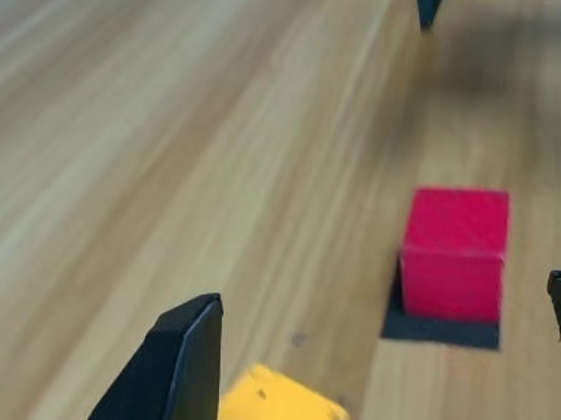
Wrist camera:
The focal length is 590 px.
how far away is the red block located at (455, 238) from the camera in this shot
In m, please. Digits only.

0.230

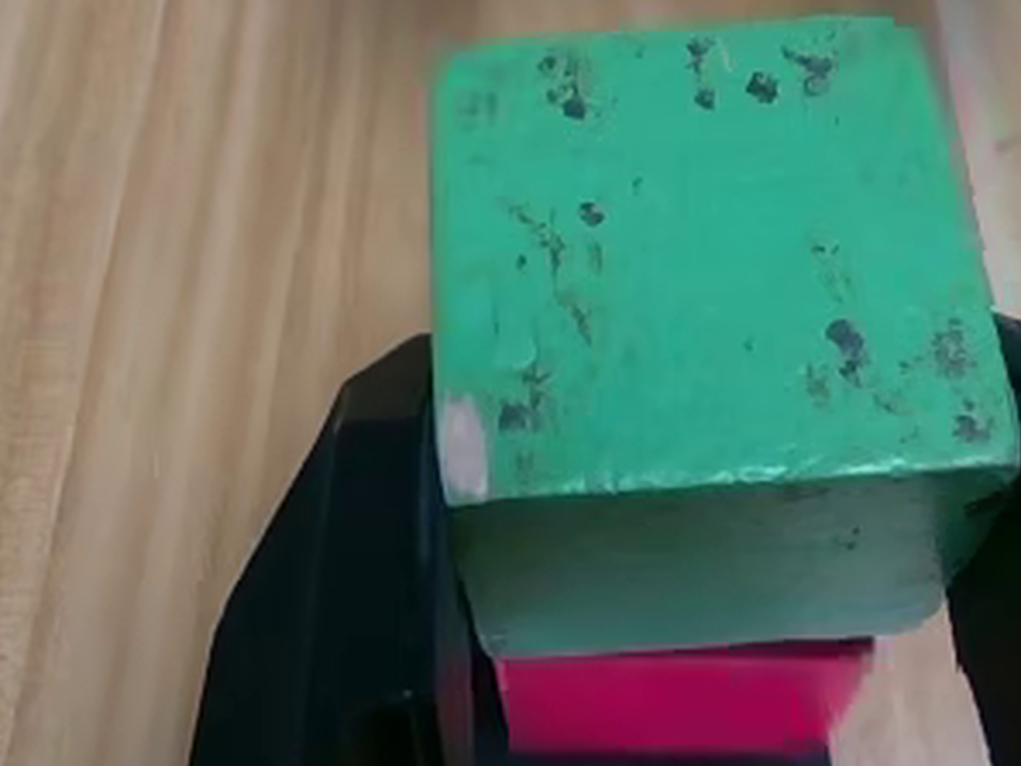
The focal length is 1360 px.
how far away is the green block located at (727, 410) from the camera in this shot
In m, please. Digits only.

0.095

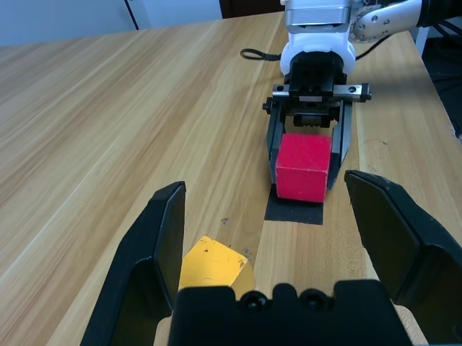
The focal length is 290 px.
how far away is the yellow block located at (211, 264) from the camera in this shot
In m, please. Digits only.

0.186

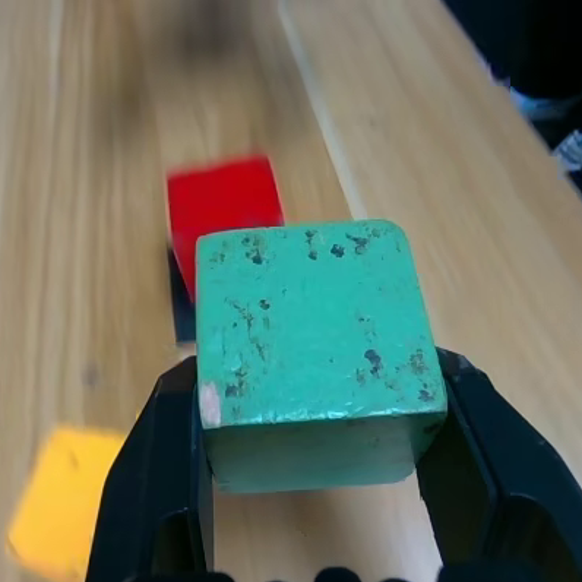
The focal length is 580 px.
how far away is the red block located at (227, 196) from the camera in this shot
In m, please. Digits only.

0.210

